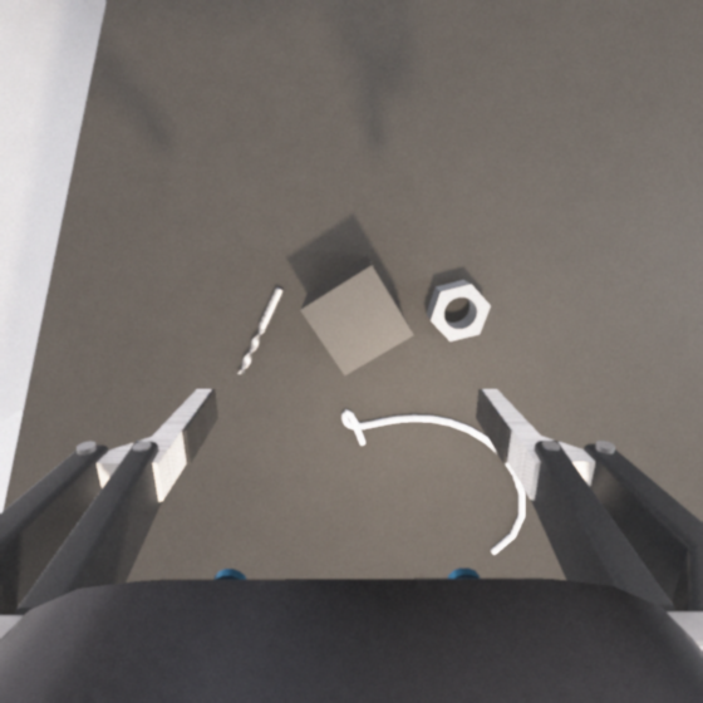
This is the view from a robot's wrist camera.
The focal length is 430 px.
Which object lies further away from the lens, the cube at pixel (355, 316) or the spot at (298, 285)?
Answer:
The spot at (298, 285)
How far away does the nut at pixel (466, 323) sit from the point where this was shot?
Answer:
About 33.1 cm
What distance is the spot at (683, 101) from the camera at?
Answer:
About 29.5 cm
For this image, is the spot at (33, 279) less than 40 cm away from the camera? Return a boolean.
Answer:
False
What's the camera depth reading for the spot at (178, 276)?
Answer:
About 32.8 cm
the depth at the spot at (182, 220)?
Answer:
About 31.5 cm
